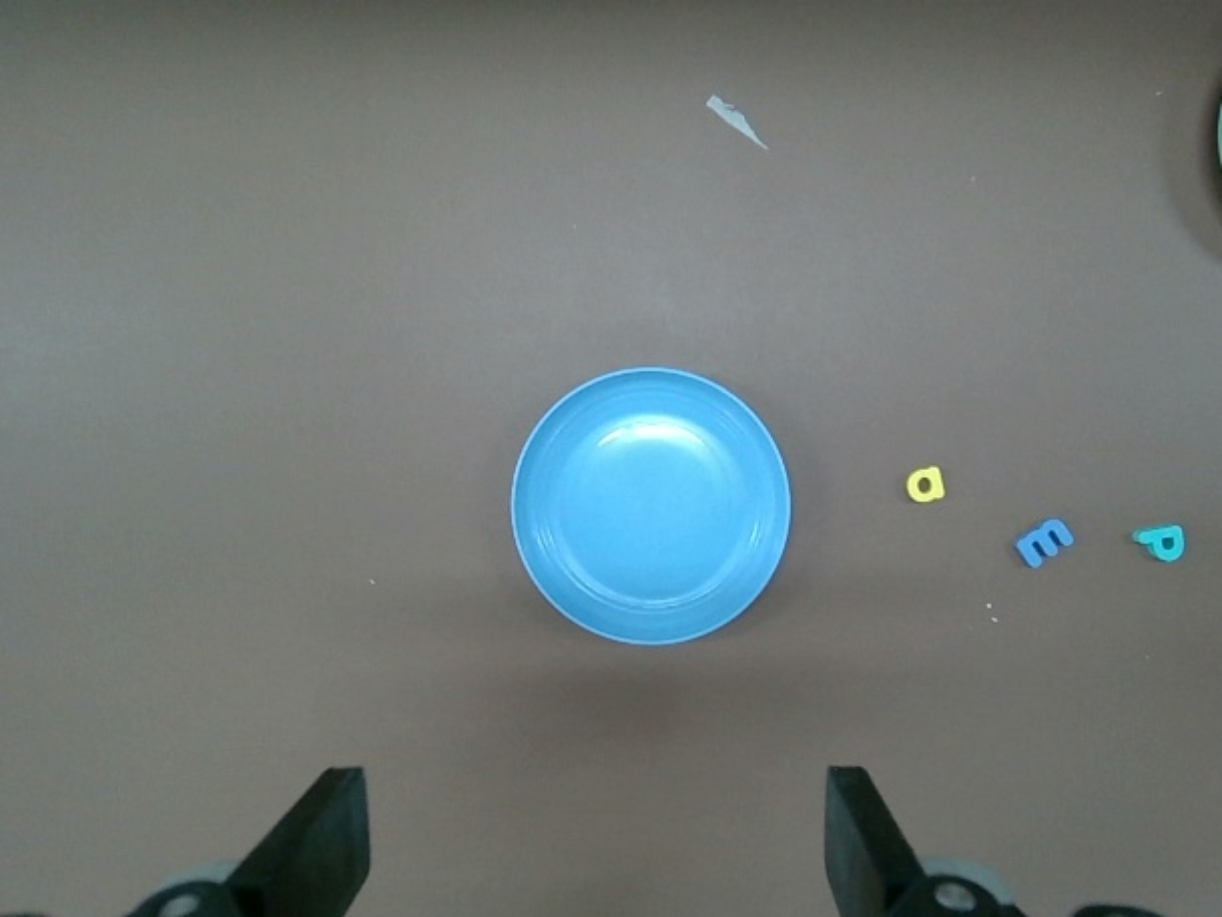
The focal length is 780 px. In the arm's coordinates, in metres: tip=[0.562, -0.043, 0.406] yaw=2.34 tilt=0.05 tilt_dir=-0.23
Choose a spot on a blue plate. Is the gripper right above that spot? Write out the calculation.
Blue plate: at (649, 482)
Going straight down, the gripper lands at: (659, 510)
Gap right in the image ≈ -0.007 m
Gap up in the image ≈ 0.021 m
Image right, in the arm's axes = (cos(yaw), sin(yaw)) = (cos(2.34), sin(2.34)) = (-0.696, 0.718)
Image up, in the arm's axes = (-sin(yaw), cos(yaw)) = (-0.718, -0.696)
Move = gap right · image right + gap up · image up = -0.007 · (-0.696, 0.718) + 0.021 · (-0.718, -0.696) = (-0.010, -0.020) m
Goal = tip + move = (0.562, -0.043) + (-0.010, -0.020) = (0.552, -0.063) m
Length of the move = √((-0.010)² + (-0.020)²) = 0.022 m
Lined up (within 0.02 m)? 0.022 ≥ 0.02, so no
